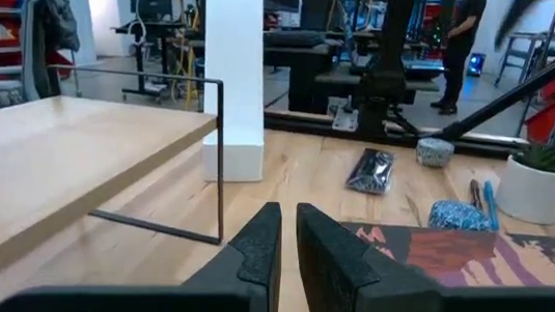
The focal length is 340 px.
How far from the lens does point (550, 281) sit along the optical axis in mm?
286

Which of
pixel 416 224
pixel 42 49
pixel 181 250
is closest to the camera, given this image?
pixel 181 250

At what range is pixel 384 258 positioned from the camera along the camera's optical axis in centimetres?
6.9

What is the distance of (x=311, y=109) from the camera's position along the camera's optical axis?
108.3 centimetres

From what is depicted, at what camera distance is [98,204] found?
18.0 cm

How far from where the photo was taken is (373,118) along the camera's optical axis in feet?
2.368

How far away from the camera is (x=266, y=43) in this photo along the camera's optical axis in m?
1.119

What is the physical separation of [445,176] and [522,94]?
0.264 m

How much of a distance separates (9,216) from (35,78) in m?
1.771

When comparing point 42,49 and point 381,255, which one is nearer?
point 381,255

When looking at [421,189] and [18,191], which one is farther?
[421,189]

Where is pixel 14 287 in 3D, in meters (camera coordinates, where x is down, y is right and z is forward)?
(0.122, -0.244, 0.294)

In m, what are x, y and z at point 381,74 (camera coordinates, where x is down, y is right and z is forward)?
(-0.160, 0.202, 0.670)

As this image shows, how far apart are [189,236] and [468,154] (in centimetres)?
58.8

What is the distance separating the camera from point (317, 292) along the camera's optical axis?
3.12 inches

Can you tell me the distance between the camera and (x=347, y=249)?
73 mm

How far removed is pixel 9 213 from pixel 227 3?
50.0 centimetres

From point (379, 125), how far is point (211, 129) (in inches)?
19.54

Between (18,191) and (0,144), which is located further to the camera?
(0,144)

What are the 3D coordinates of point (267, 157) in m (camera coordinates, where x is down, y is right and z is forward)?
(0.002, -0.020, 0.635)

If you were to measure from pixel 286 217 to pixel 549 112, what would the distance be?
3.005 m

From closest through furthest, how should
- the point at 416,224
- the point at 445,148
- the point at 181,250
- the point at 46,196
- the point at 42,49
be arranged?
the point at 46,196 < the point at 181,250 < the point at 416,224 < the point at 445,148 < the point at 42,49

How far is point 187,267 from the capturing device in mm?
331
